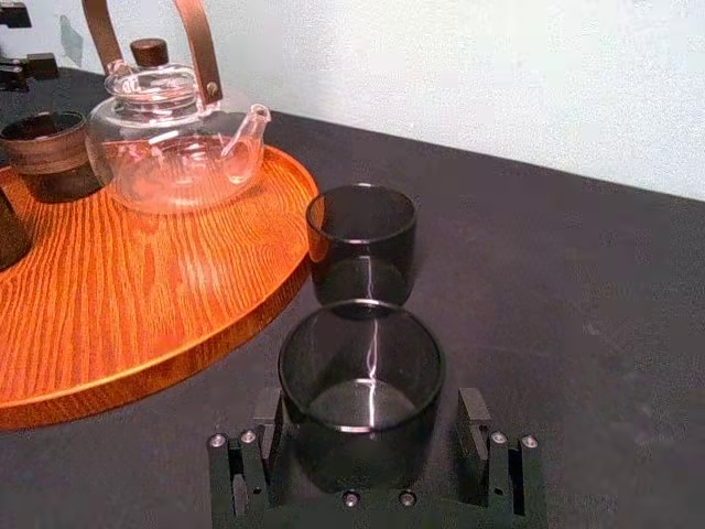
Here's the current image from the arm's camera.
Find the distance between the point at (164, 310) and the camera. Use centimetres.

roughly 27.1 centimetres

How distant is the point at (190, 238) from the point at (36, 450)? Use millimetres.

roughly 171 millimetres

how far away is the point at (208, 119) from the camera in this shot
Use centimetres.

roughly 32.6 centimetres

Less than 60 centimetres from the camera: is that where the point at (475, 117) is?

yes

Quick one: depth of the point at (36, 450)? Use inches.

roughly 8.0 inches

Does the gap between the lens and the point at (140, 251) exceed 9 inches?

yes

